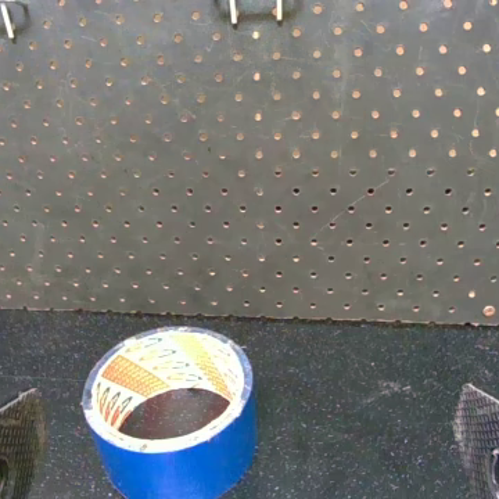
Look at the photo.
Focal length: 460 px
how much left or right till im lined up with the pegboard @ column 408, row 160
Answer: 10.2 cm right
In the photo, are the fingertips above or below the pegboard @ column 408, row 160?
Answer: below
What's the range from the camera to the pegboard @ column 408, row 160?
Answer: about 30.4 cm
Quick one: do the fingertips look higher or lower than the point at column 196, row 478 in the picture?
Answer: higher
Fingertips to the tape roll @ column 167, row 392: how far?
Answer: about 22.1 cm
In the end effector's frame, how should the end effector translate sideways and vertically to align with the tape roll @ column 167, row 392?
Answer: 5.9 cm left, 15.2 cm down
